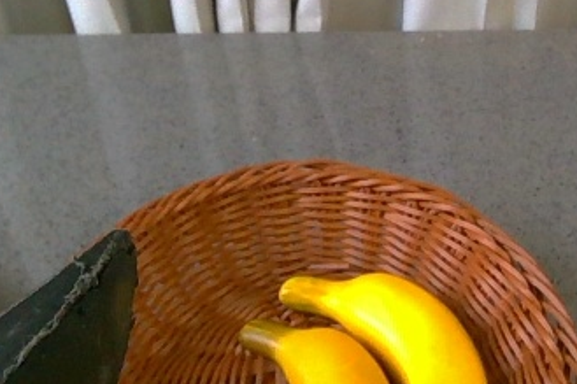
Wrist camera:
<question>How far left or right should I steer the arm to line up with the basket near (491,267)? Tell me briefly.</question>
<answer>Approximately 4.9 cm right.</answer>
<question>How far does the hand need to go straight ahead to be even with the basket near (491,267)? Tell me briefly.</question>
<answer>About 16.8 cm, forward only.</answer>
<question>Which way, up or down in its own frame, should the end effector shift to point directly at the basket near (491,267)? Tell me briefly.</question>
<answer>It's down.</answer>
